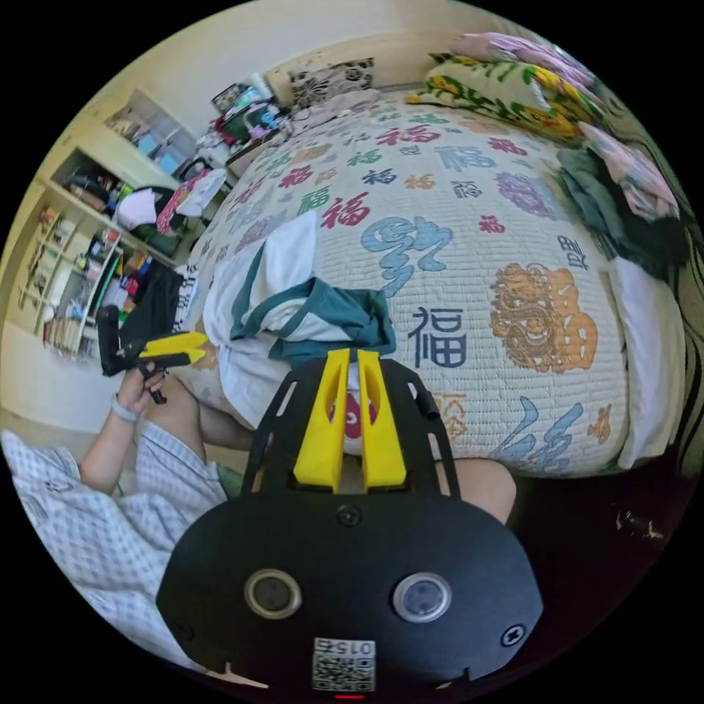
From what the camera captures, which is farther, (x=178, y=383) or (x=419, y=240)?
(x=178, y=383)

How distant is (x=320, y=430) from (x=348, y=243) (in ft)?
1.199

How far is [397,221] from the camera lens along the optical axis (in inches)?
13.00

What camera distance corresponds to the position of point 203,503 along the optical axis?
253 millimetres

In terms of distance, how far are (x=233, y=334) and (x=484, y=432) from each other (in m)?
0.469

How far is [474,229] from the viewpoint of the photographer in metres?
0.276

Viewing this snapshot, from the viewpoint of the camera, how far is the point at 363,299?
305 millimetres

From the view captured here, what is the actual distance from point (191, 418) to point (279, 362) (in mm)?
316

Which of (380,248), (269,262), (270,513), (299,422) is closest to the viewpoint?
(270,513)

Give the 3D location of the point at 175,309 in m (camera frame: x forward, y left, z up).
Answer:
(0.509, 0.558, 0.150)

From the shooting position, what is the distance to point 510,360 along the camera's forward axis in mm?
219

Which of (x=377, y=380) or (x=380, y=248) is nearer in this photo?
(x=377, y=380)

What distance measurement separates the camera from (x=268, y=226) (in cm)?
47.9

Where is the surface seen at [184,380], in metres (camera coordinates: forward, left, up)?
(0.459, 0.458, -0.068)

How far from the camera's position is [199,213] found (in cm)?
91.7

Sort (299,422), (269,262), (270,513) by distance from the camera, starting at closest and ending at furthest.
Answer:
(270,513) < (299,422) < (269,262)

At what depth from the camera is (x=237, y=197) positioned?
707mm

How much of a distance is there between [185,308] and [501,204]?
0.872 metres

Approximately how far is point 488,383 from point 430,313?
122mm

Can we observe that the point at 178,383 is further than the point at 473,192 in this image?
Yes

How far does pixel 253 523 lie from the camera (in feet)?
0.133

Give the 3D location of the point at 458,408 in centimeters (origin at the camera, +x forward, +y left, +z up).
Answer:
(22.7, -13.2, -6.4)

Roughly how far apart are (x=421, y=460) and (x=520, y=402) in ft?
0.766
